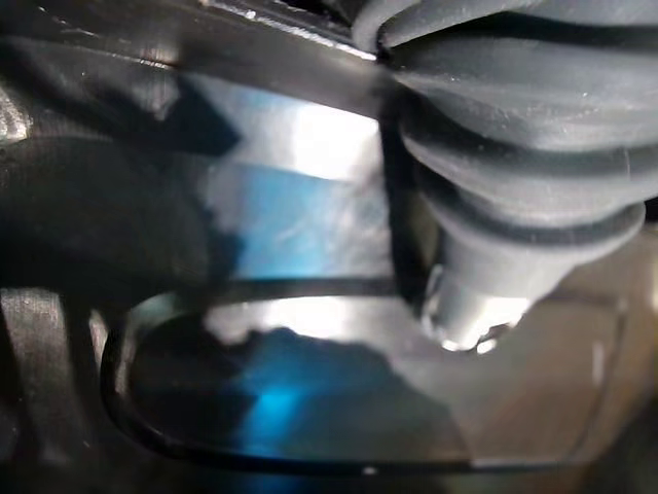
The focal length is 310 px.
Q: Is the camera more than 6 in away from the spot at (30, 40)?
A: no
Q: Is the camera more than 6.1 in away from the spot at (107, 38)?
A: no
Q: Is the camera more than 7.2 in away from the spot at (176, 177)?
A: no
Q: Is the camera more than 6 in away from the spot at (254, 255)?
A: no
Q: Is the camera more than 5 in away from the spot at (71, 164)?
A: no
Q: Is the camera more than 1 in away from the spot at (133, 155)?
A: yes
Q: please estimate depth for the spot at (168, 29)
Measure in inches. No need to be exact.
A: Somewhere near 3 in.
